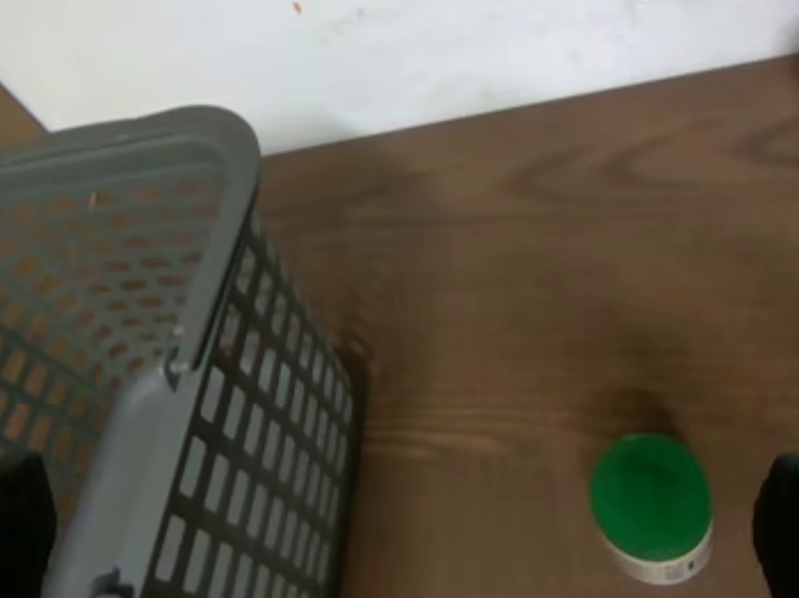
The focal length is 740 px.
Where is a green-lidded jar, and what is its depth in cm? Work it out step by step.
Pixel: (649, 480)
Opposite edges: (594, 508), (711, 508)
Size in the image = 711 − 594 = 117 px
True size ≈ 6.2 cm
Distance = focal length × true size ÷ size in the image = 740 × 6.2 ÷ 117 = 39.2 cm
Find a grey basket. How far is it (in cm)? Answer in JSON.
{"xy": [65, 318], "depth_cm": 58.1}
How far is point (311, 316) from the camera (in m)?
0.490
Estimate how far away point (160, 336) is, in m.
0.617
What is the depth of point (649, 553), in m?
0.399
